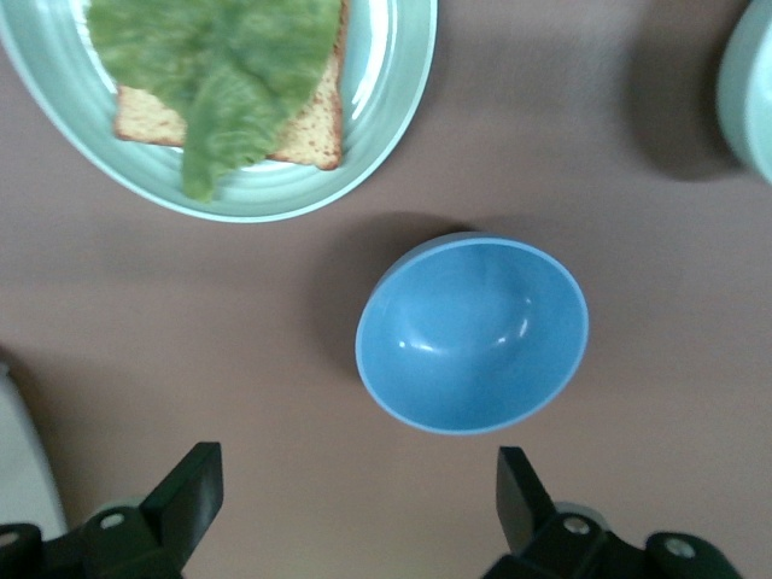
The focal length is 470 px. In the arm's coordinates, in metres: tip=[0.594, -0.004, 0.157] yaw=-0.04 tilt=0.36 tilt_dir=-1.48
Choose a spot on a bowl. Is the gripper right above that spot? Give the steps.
Bowl: at (472, 333)
Where the gripper would land: (360, 324)
Gap right in the image ≈ 0.073 m
Gap up in the image ≈ -0.033 m
Image right, in the arm's axes = (cos(yaw), sin(yaw)) = (cos(-0.04), sin(-0.04)) = (0.999, -0.040)
Image up, in the arm's axes = (-sin(yaw), cos(yaw)) = (0.040, 0.999)
Move = gap right × image right + gap up × image up = 0.073 × (0.999, -0.040) + (-0.033) × (0.040, 0.999) = (0.072, -0.036) m
Goal = tip + move = (0.594, -0.004) + (0.072, -0.036) = (0.666, -0.040) m
Length of the move = √(0.072² + (-0.036)²) = 0.080 m
Lined up (within 0.02 m)? 0.080 ≥ 0.02, so no
